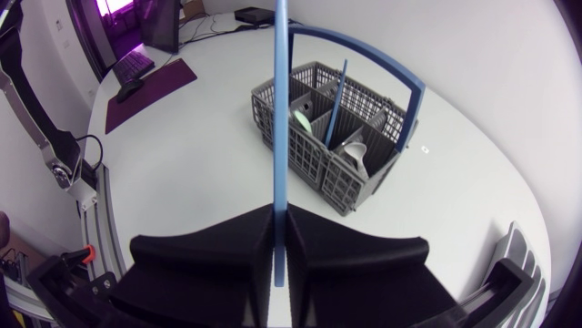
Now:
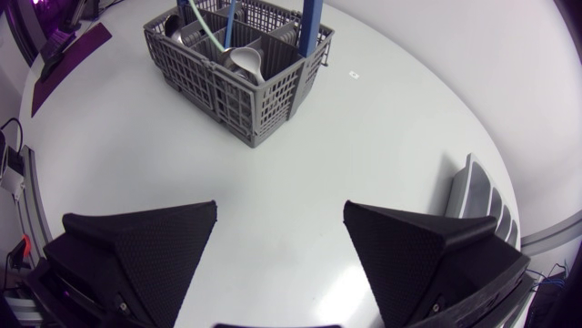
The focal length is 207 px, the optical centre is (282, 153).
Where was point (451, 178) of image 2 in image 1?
[495, 243]
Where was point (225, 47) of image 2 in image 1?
[329, 129]
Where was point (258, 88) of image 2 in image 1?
[368, 181]
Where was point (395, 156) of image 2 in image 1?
[452, 225]
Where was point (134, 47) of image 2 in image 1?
[224, 97]
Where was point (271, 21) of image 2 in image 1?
[364, 102]
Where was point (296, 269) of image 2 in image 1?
hidden
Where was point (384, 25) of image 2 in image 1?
[449, 92]
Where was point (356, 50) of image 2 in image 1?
[427, 122]
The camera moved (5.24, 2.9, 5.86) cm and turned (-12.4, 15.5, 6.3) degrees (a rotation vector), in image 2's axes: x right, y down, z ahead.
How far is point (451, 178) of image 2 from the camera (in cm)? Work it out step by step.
Same point in image 1: (495, 243)
Lens distortion: too large to triangulate
Estimated depth ≈ 29.2 cm
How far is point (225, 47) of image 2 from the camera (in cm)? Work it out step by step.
Same point in image 1: (329, 129)
Lens distortion: too large to triangulate
Estimated depth ≈ 22.7 cm
